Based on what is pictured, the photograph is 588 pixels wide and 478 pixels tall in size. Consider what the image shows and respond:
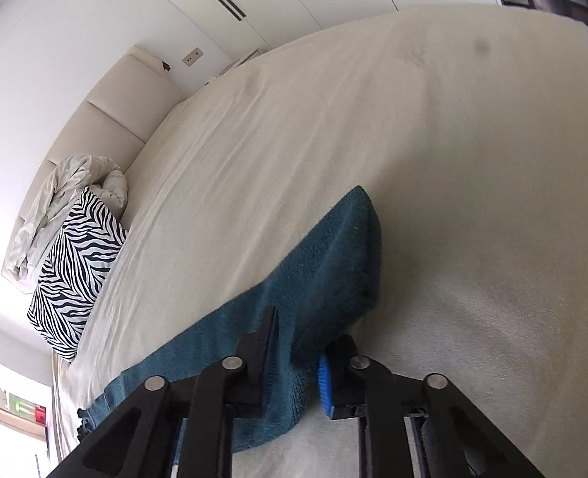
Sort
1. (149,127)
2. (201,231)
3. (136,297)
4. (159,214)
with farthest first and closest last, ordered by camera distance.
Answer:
1. (149,127)
2. (159,214)
3. (136,297)
4. (201,231)

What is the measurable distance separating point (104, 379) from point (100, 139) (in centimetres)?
152.3

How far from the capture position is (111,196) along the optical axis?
74.3 cm

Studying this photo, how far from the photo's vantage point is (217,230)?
0.895 ft

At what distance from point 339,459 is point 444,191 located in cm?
18.3

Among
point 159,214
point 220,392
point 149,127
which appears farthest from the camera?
point 149,127

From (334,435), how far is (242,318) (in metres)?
0.111

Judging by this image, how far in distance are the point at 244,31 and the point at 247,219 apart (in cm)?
171.5

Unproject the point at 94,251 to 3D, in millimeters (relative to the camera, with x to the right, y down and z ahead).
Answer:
(-565, 31, 560)

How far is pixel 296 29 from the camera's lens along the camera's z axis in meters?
1.093

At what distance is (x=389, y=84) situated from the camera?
0.245 meters

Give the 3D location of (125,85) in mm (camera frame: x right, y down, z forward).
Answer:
(-1110, -1028, 1185)

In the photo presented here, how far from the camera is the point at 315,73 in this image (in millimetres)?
352

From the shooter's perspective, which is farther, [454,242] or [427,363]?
[454,242]

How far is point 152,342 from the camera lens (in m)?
0.263

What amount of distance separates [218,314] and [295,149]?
18.3 centimetres

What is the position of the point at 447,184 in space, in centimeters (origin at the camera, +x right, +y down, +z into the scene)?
(10.8, -3.9, 15.4)

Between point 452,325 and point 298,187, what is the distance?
0.560 feet

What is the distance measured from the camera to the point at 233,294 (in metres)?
0.212

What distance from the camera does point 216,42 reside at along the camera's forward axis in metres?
1.443

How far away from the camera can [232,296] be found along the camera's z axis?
0.212 metres

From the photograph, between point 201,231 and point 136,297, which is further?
point 136,297

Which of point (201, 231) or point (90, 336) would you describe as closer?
point (201, 231)
